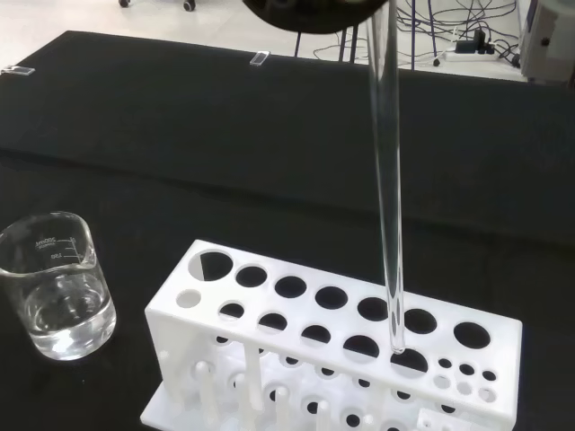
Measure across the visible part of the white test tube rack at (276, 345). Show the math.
Real size ≈ 23.2 cm
Edges: (152, 334), (520, 350)
Apparent size = √((520 - 152)² + (350 - 334)²) = 368 px
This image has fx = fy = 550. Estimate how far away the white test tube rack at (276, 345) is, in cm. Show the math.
Depth = focal length × real size / apparent size = 550 × 23.2 / 368 = 34.7 cm
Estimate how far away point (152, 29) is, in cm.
275.2
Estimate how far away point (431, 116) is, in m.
0.701
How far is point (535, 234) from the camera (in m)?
0.531
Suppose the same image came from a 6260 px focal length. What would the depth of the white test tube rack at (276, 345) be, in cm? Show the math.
Depth = focal length × real size / apparent size = 6260 × 23.2 / 368 = 394.7 cm
